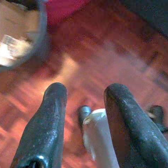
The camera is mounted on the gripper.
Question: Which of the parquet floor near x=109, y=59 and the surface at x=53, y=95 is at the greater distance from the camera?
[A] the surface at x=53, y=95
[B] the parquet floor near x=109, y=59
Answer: [B]

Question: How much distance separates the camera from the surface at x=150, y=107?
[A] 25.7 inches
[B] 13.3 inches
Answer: [A]

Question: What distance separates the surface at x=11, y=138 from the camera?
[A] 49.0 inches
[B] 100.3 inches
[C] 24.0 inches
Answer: [C]

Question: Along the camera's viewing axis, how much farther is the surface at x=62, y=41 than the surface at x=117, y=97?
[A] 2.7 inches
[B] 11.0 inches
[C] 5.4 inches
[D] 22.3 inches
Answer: [D]

